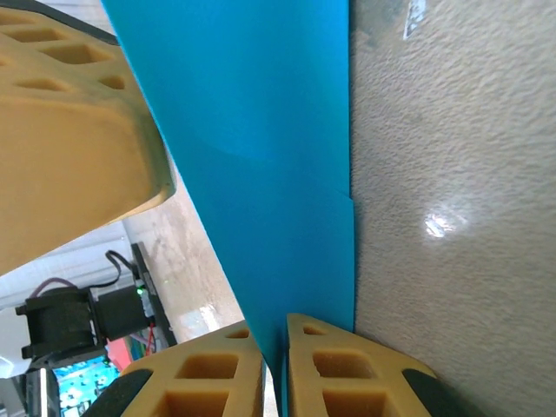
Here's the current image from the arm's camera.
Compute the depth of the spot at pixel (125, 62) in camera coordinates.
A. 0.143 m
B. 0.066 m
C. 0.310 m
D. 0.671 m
B. 0.066 m
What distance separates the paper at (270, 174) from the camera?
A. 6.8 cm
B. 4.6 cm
A. 6.8 cm
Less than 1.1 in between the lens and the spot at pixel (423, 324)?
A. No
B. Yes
A. No
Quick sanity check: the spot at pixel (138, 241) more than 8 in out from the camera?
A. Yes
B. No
A. Yes
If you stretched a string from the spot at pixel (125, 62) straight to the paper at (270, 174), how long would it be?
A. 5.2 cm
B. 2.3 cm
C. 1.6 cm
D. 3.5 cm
D. 3.5 cm
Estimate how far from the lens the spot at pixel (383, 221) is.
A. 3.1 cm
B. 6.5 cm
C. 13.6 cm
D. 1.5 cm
B. 6.5 cm
